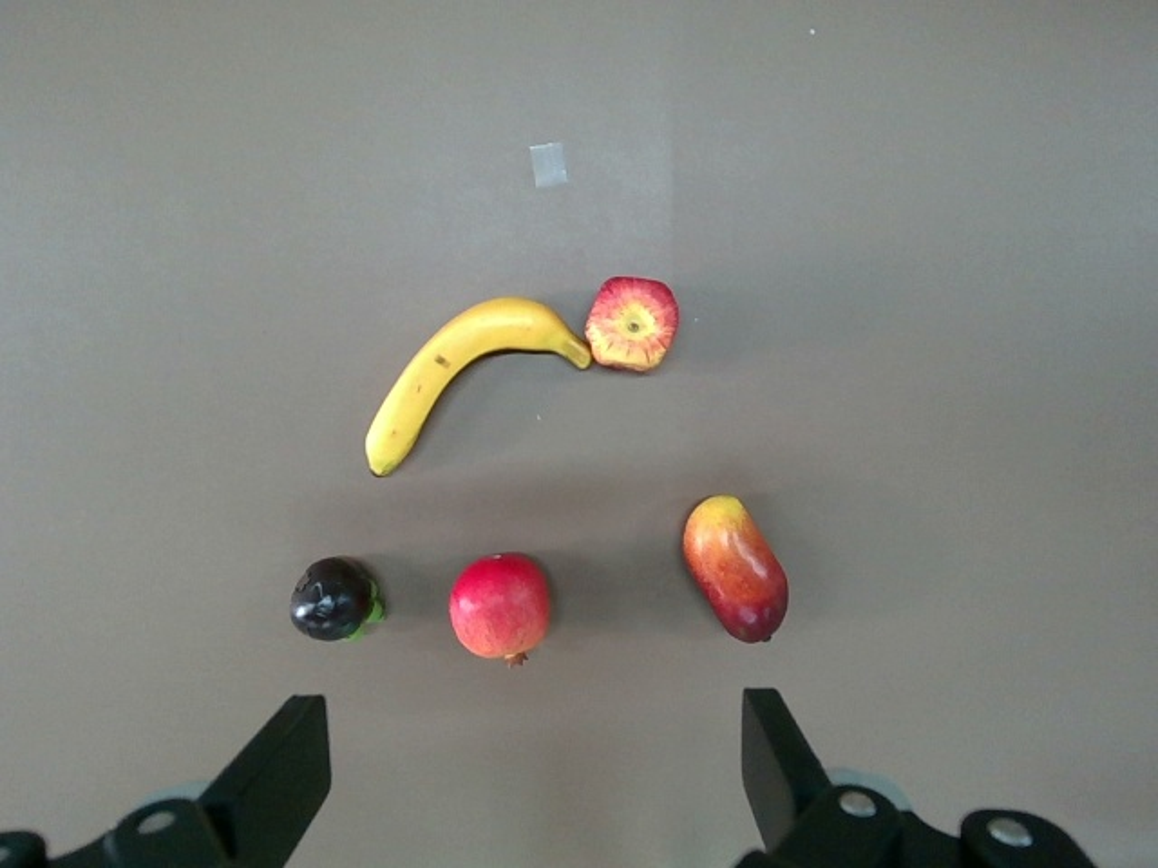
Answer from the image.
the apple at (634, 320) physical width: 60 mm
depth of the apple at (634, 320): 481 mm
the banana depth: 501 mm
